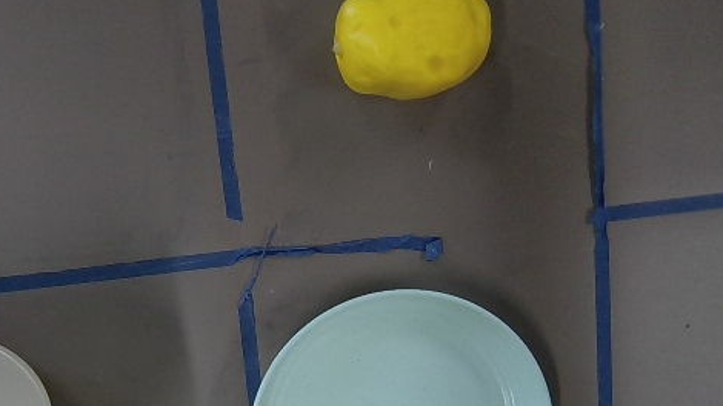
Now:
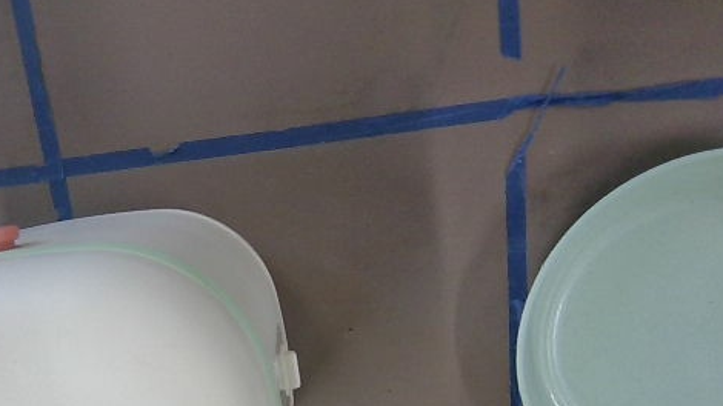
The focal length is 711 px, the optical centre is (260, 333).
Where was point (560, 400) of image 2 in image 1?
out of view
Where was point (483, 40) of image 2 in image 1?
[212, 207]
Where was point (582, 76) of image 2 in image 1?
[288, 234]
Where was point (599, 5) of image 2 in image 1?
[296, 183]
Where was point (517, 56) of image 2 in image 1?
[240, 218]
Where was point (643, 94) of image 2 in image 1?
[336, 248]
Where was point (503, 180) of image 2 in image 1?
[236, 312]
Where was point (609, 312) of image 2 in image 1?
out of view
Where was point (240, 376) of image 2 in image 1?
out of view
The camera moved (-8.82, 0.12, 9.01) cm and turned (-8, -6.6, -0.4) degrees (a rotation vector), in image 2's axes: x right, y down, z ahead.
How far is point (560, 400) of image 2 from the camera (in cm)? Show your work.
Match in image 1: out of view, so can't triangulate
Depth by eye ≈ 39.1 cm
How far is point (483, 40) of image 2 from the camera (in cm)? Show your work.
Match in image 1: (212, 207)
Lens distortion: small
Without the rotation = (212, 207) rotated by (8, 6.6, 0.4) degrees = (295, 101)
Shift in x = 295 - 483 = -188 px
Pixels from centre = 295 - 260 = 35 px
Depth = (focal length · move right - pixels from centre · move ahead) / shift = (711 · (-8.82) - 35 · 9.01) / (-188) = (-6271.02 - 315.35) / (-188) = -6586.37 / (-188) = 35.0 cm
